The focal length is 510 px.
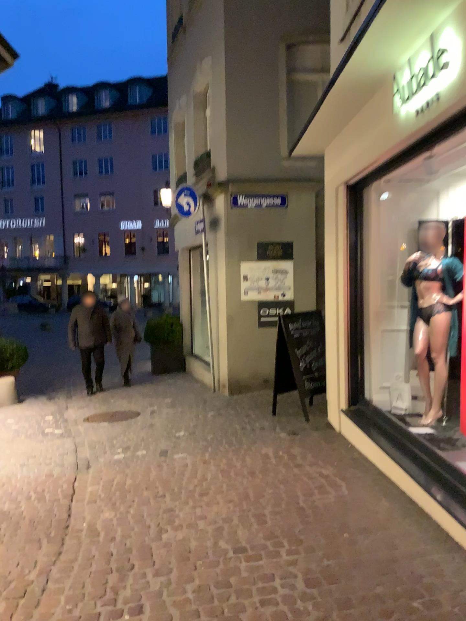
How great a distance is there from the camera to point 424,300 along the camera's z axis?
178 inches

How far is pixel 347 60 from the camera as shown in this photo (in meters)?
3.31

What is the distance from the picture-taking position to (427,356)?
4531 millimetres

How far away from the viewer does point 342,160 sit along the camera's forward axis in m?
4.75

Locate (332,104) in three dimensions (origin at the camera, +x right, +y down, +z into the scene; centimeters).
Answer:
(81, -160, 413)

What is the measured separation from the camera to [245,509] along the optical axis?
135 inches

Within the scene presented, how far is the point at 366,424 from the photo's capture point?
15.0 ft

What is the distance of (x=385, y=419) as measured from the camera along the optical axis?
14.4 feet

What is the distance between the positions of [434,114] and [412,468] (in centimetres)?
233

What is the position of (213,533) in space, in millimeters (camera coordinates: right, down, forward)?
(-111, 1382, 3088)

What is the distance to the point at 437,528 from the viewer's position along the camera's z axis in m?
2.97

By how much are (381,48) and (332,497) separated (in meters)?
2.91

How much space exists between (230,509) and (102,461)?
1.73 m

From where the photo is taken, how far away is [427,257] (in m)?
4.52

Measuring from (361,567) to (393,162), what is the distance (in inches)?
109

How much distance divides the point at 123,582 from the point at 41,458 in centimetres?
255

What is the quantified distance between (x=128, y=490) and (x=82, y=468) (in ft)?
2.59

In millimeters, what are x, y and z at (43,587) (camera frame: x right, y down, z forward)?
(-949, 1429, 2592)
